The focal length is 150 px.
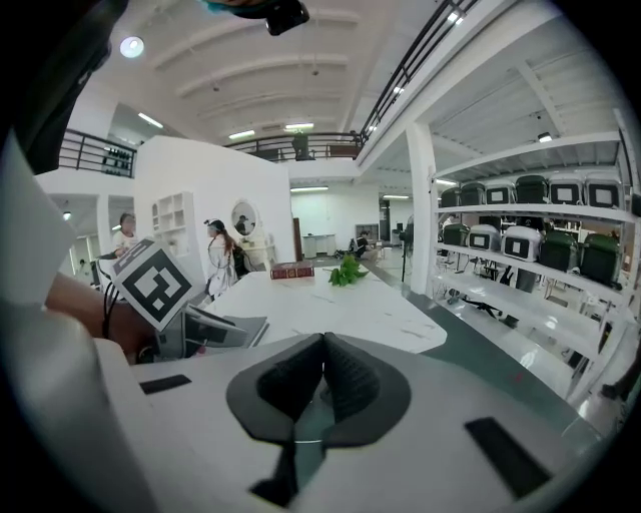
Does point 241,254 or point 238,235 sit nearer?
point 241,254

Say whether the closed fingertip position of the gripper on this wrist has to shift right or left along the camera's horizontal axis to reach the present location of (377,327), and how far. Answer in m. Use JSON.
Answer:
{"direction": "right", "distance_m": 0.142}

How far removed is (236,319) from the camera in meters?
0.397

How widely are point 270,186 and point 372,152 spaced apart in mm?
2391

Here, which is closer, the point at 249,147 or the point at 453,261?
the point at 453,261

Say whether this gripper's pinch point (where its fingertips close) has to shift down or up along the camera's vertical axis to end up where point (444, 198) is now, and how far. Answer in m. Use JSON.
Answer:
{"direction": "up", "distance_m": 0.786}

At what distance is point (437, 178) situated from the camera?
1.542m

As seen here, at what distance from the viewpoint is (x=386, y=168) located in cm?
402.0

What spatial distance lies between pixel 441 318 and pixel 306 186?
4.966 meters

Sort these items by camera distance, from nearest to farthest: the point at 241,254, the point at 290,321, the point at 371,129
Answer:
the point at 290,321 < the point at 241,254 < the point at 371,129

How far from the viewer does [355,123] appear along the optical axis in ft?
16.681

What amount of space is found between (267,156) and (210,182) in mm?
2144

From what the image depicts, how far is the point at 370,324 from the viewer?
0.376m

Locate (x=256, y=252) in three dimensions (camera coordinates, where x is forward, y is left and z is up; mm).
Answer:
(2197, 1039, 57)

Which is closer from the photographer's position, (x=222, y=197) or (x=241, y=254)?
(x=241, y=254)

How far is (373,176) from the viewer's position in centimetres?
455.8

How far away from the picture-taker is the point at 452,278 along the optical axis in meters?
1.675

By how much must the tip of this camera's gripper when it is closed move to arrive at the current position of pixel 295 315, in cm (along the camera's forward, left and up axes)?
(33.3, 8.1, -12.5)

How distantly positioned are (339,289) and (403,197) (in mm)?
5991

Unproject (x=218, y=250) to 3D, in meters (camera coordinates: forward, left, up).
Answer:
(1.593, 1.266, 0.068)

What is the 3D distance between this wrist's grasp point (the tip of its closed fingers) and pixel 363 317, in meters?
0.346

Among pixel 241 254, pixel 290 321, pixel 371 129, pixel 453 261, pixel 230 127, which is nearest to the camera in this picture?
pixel 290 321

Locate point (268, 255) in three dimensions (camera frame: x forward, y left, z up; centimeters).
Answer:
(231.9, 88.9, 1.1)

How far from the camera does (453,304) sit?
177.1 centimetres

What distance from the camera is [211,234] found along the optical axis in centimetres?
165.7

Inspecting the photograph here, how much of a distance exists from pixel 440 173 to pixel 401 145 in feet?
4.327

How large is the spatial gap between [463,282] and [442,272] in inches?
18.12
